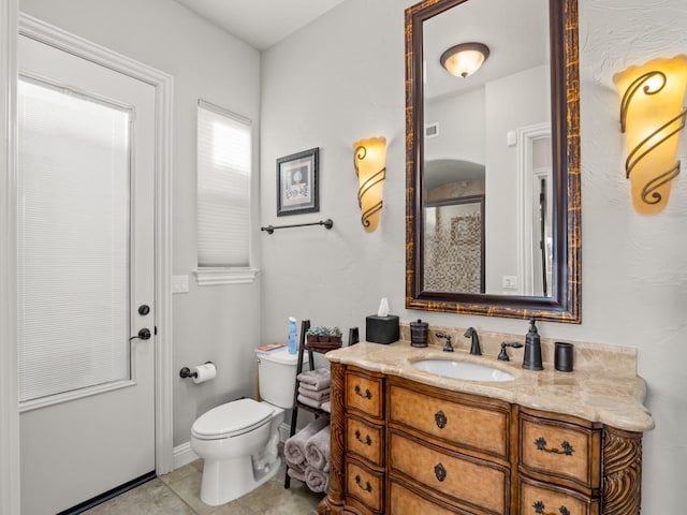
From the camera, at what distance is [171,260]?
2.22 meters

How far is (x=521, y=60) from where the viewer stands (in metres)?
1.58

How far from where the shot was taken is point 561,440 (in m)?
1.06

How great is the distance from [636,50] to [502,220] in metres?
0.76

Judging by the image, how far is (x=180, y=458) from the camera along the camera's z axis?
7.42ft

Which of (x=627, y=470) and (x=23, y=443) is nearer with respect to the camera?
(x=627, y=470)

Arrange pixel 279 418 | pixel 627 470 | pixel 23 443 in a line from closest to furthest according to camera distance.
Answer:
pixel 627 470
pixel 23 443
pixel 279 418

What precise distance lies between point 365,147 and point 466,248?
82 centimetres

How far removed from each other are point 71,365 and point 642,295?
8.53ft

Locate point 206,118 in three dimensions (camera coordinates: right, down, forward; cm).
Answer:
(-94, -96, 245)

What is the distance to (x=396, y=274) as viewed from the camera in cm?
197

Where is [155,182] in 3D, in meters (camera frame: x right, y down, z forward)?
(-1.16, -0.46, 2.19)

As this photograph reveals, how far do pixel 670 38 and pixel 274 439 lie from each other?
106 inches

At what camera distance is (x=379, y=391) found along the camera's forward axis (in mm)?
1476

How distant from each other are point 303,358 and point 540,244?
1.51m

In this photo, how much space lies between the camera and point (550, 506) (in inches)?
42.3

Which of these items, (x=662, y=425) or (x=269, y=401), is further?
(x=269, y=401)

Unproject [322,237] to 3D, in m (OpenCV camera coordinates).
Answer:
(-0.14, -0.13, 2.36)

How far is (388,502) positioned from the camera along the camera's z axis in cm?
146

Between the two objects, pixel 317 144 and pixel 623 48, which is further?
pixel 317 144

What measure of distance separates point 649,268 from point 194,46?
2766 mm

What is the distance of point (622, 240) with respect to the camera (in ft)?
4.43

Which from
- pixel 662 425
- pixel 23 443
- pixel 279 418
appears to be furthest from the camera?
pixel 279 418
